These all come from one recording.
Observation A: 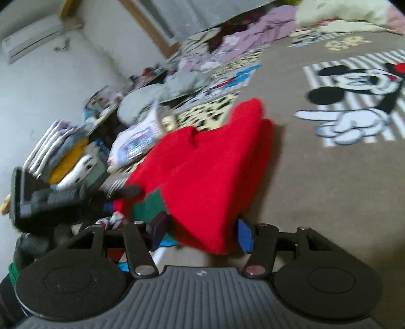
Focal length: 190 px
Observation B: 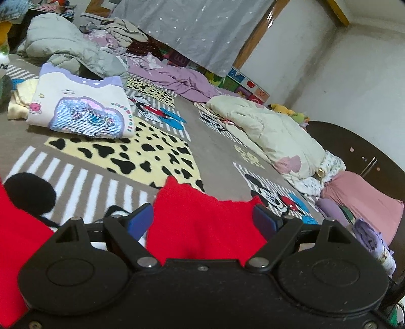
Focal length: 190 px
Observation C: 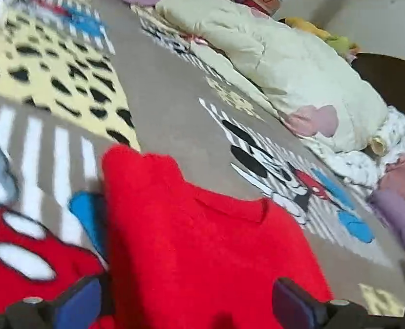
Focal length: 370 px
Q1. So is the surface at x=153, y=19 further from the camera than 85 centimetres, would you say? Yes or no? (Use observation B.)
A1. yes

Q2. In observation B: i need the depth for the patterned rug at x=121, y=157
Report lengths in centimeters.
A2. 30.9

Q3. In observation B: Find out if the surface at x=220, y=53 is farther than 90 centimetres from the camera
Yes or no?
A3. yes

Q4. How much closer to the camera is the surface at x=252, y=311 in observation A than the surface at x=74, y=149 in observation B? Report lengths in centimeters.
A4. 20.9

